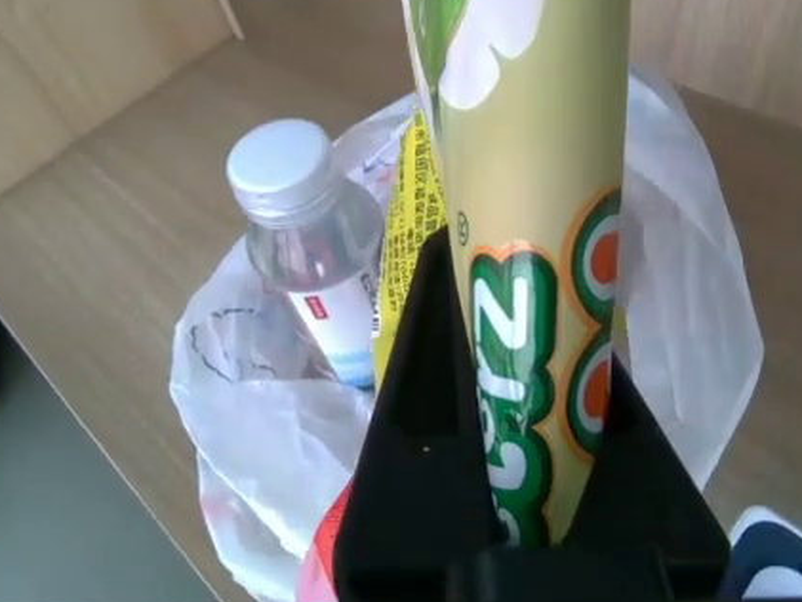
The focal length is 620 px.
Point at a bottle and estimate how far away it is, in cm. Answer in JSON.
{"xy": [313, 237], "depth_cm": 21.5}
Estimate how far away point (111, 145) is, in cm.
53.4
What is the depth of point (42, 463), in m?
1.124
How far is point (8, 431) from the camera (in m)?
1.173
